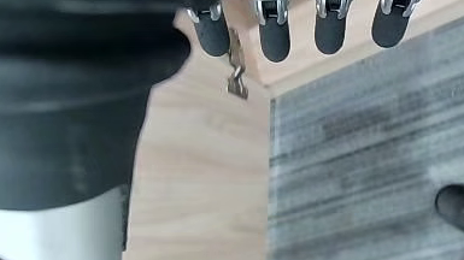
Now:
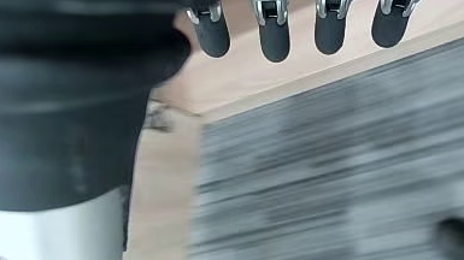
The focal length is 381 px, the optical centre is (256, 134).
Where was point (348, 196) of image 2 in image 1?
[426, 157]
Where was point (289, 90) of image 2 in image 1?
[358, 57]
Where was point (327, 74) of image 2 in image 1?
hidden
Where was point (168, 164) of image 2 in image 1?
[246, 133]
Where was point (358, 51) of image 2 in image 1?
[430, 8]
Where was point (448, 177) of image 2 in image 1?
out of view
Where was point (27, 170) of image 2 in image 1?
on the gripper
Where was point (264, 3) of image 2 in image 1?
on the gripper
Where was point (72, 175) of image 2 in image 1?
on the gripper
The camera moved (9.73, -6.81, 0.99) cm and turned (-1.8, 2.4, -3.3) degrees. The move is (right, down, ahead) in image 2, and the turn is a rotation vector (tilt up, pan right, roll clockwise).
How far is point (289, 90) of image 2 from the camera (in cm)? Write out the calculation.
Match in image 1: (358, 57)
Lens distortion: small
Corrected for the turn = (358, 57) rotated by (1.8, -2.4, 3.3) degrees = (346, 51)
Parallax in x = 346 - 289 = 57 px
Pixels from centre = 346 - 256 = 90 px
Depth = (focal length * move right - pixels from centre * move ahead) / parallax = (381 * 9.73 - 90 * 0.99) / 57 = (3707.13 - 89.1) / 57 = 3618.03 / 57 = 63.5 cm
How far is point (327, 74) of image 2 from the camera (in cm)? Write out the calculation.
Match in image 1: hidden, so can't triangulate
Depth ≈ 60.3 cm
